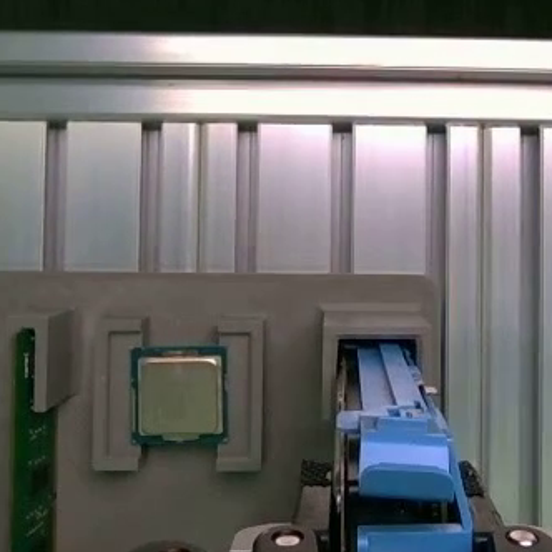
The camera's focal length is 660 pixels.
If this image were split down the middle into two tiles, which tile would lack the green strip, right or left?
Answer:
right
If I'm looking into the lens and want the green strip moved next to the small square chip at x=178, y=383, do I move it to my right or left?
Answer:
left
